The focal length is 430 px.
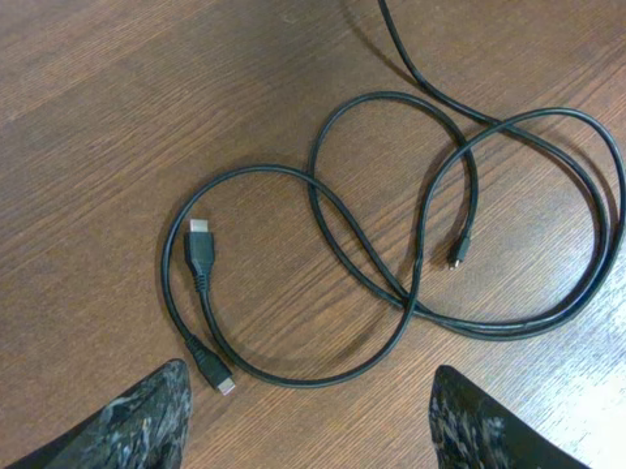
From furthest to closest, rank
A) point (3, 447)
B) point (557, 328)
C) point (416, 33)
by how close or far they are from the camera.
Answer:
point (416, 33) → point (557, 328) → point (3, 447)

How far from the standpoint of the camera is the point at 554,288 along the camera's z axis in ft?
1.065

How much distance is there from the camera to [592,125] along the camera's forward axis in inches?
13.80

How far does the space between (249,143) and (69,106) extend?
0.479ft

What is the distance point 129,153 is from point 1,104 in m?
0.109

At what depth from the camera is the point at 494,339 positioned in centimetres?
30.9

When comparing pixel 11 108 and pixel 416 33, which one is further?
pixel 416 33

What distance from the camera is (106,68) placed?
1.141 feet

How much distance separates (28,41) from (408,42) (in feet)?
1.056

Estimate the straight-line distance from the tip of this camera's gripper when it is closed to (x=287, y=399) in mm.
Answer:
212

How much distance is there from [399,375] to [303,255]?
0.363 feet

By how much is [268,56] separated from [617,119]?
0.314 m

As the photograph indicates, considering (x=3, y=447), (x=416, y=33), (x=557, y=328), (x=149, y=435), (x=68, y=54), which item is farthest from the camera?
(x=416, y=33)

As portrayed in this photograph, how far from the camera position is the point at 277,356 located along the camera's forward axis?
298mm

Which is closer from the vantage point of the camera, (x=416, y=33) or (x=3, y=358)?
(x=3, y=358)

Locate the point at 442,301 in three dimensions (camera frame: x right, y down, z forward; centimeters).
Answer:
(9.7, 5.0, 31.6)

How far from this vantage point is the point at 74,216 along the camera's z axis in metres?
0.314

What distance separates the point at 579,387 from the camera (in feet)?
1.005

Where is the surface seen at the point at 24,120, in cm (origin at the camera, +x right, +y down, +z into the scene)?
(-22.5, -8.9, 33.1)

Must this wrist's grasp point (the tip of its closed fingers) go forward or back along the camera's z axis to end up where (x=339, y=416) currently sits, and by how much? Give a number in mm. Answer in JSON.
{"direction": "forward", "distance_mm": 195}

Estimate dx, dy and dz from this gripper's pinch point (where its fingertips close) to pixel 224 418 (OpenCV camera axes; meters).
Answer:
(-0.060, 0.090, 0.189)

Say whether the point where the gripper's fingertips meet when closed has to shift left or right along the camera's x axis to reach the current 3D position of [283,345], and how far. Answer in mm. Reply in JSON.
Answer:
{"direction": "left", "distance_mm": 21}

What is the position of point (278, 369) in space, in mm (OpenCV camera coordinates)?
(-24, 94, 295)

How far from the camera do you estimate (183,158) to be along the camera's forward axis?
332 mm

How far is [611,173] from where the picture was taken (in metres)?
0.356

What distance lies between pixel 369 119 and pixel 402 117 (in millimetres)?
28

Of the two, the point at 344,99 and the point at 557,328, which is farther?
the point at 344,99
